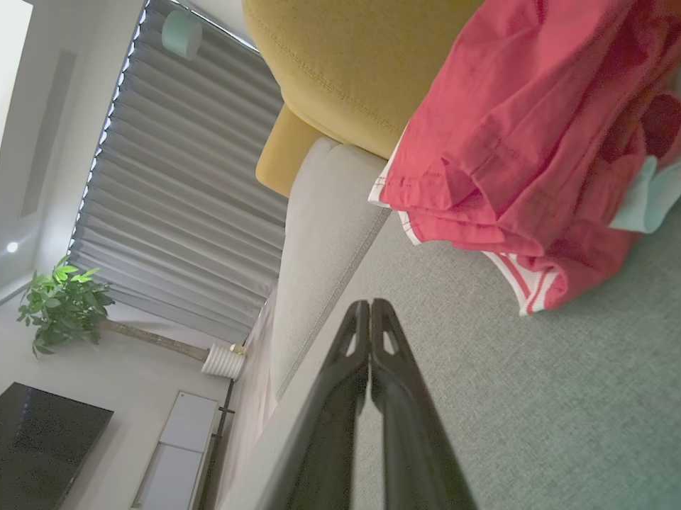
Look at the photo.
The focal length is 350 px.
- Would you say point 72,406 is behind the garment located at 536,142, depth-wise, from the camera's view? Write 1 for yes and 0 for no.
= 1
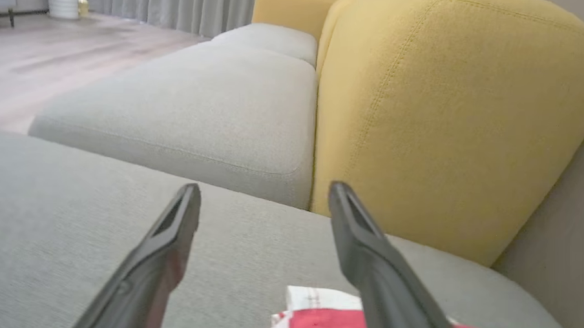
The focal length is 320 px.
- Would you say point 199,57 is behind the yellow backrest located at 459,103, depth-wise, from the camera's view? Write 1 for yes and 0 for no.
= 1
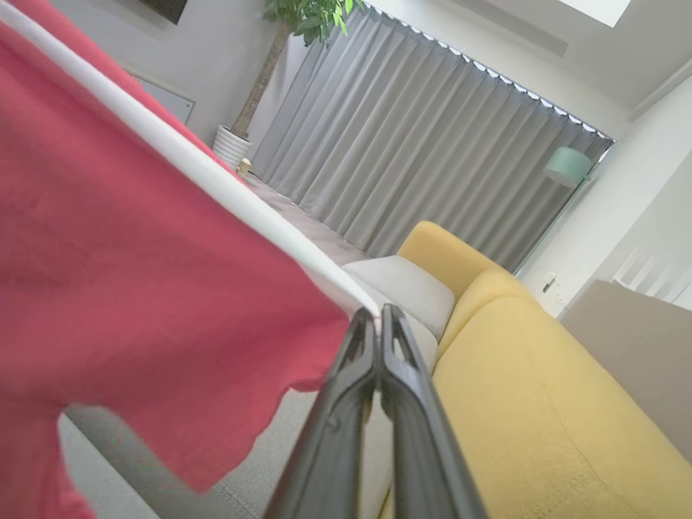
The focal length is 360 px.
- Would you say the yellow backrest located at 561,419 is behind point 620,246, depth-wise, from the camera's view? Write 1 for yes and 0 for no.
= 0
